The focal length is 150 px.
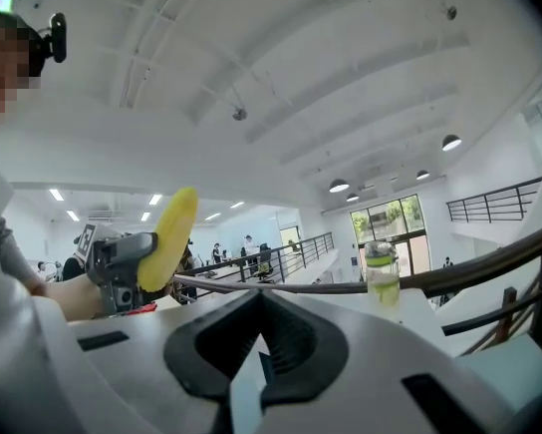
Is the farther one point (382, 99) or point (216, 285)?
point (382, 99)

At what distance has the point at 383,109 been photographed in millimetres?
2745

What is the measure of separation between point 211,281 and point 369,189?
6.59 metres

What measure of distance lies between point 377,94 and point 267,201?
361.8 cm

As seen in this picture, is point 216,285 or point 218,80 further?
point 218,80

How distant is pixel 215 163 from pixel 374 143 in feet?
15.30

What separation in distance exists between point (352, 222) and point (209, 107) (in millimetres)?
7010

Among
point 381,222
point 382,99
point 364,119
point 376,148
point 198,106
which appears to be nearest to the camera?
point 198,106

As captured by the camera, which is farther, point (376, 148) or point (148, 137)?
point (376, 148)

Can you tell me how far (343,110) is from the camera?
2.85 meters

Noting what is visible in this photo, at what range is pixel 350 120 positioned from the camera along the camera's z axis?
10.418 ft

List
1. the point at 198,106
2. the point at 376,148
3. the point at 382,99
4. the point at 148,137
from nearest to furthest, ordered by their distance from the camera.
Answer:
the point at 148,137 → the point at 198,106 → the point at 382,99 → the point at 376,148

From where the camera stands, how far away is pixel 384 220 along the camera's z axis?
19.673 ft

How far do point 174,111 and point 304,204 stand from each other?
4588 mm

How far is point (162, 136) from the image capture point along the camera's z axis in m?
1.87

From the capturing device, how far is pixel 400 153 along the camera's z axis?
14.119 feet

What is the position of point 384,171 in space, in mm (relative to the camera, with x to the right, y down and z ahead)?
(4496, -1785, 5061)

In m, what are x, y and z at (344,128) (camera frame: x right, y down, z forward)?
(1.936, -2.304, 3.387)

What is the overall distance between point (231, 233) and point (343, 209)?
501.7 cm

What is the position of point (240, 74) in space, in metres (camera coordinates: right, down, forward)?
(-0.415, -2.044, 1.633)

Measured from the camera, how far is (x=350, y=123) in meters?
3.27

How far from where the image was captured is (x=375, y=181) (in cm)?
521.2

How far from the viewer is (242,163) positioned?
3226 millimetres
